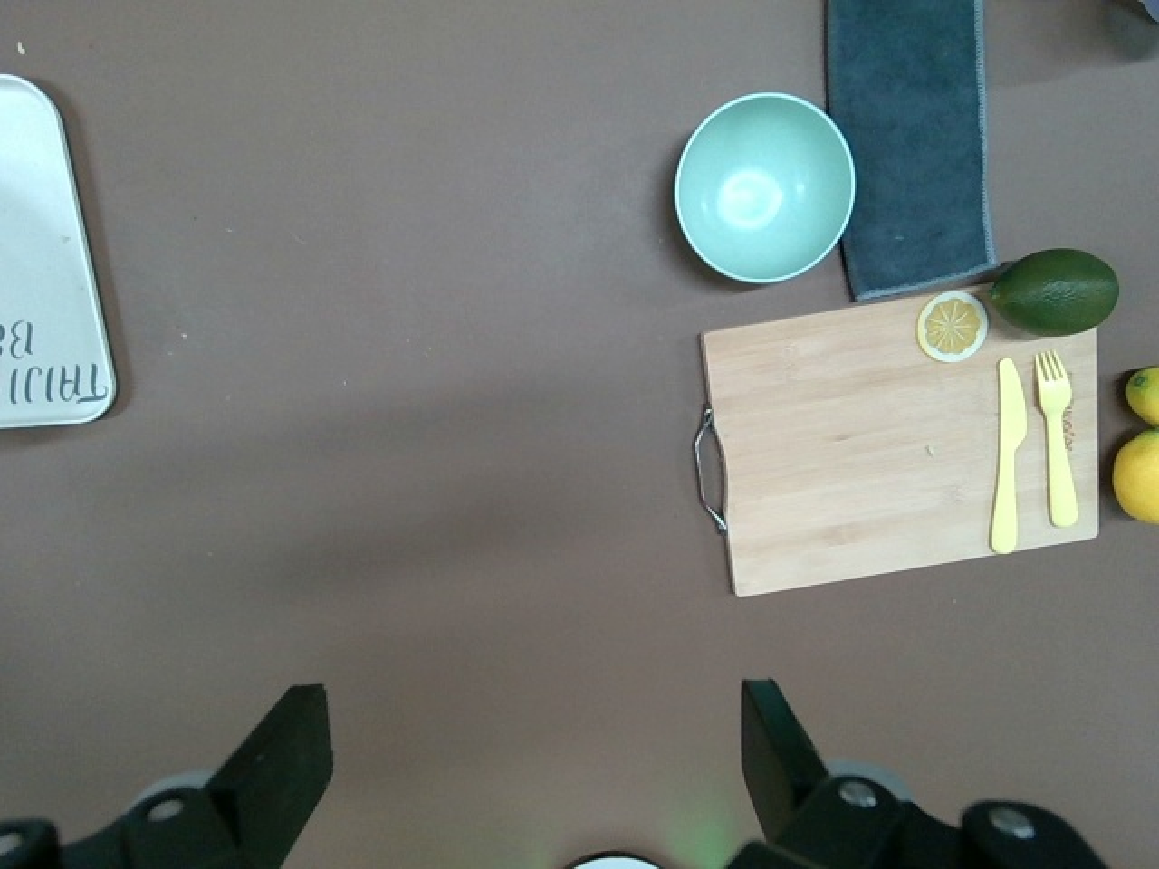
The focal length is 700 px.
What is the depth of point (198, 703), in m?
0.635
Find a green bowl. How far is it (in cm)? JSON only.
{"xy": [766, 163], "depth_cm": 54.2}
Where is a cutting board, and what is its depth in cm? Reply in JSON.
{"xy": [859, 442], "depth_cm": 59.0}
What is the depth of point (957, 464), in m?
0.596
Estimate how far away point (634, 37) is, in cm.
53.4
